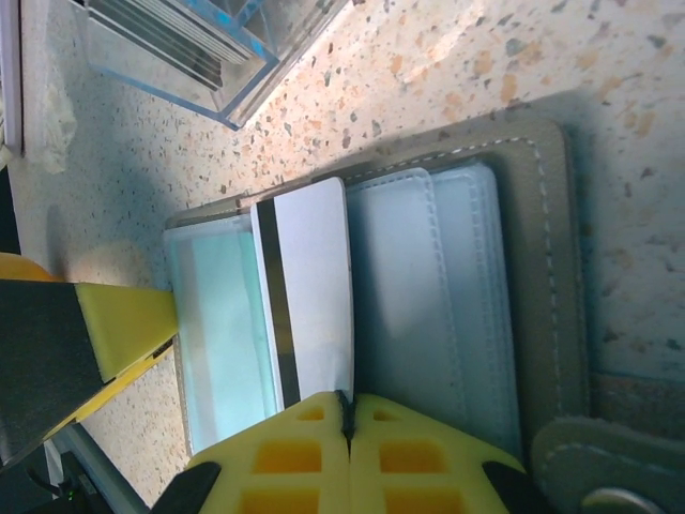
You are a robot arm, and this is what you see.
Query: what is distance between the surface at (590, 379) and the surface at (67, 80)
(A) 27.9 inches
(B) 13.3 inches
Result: B
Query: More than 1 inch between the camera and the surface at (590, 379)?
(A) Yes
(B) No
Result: A
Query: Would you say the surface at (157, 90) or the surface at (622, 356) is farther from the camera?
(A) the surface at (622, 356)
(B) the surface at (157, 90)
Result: B
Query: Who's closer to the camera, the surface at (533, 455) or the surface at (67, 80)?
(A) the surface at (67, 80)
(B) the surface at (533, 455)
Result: B
